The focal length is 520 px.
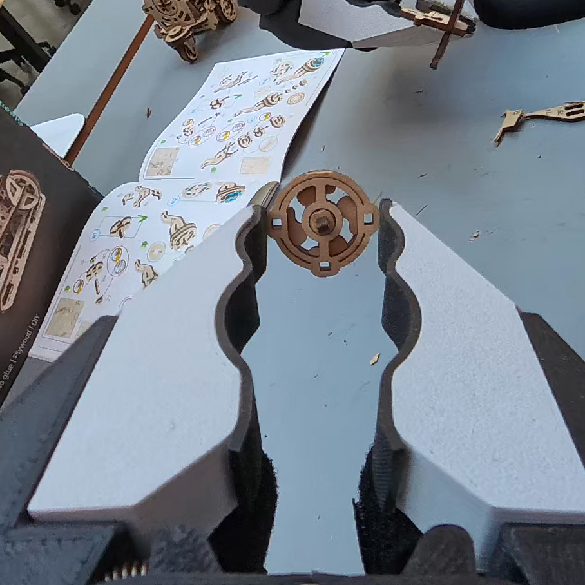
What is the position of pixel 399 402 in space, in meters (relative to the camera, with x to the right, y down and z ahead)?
(0.016, 0.016, 0.077)

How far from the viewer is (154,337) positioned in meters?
0.09

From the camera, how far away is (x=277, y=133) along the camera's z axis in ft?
1.21

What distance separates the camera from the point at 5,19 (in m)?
2.22

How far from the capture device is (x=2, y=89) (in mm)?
3132

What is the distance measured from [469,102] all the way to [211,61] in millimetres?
282

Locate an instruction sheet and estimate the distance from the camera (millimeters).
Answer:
(223, 147), 388 millimeters

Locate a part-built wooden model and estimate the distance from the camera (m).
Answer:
[186,6], 0.472 m

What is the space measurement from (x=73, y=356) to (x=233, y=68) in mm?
433

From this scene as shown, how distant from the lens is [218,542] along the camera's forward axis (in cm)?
22.6

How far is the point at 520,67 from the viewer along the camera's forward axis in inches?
12.09

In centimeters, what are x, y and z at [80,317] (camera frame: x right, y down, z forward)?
(-13.7, 1.4, 35.6)

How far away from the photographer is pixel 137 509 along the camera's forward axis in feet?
0.22

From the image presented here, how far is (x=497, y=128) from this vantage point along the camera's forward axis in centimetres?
28.9

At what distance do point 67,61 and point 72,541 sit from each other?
28.89 inches
